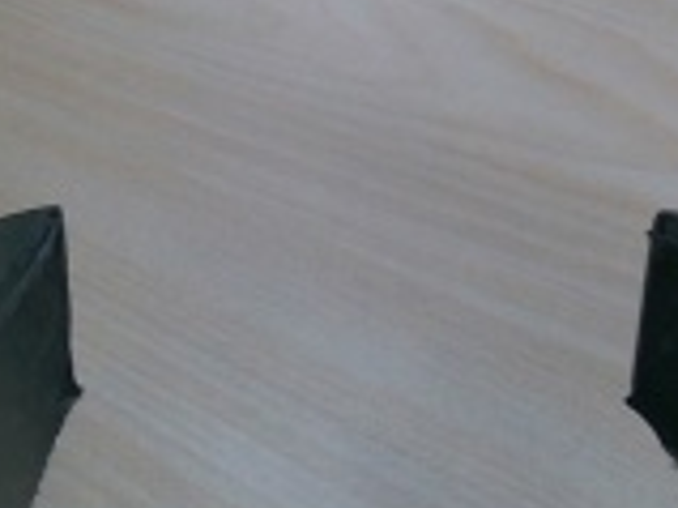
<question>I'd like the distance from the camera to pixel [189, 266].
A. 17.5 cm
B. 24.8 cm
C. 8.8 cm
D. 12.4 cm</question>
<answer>A</answer>
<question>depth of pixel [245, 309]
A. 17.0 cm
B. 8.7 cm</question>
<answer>A</answer>
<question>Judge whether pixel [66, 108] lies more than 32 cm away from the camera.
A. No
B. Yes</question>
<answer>A</answer>
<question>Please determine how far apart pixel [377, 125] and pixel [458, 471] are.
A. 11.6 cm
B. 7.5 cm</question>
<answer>B</answer>
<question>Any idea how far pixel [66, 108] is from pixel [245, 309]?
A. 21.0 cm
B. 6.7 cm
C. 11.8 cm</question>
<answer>B</answer>
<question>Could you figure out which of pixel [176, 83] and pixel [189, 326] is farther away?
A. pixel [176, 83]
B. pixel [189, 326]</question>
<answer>A</answer>
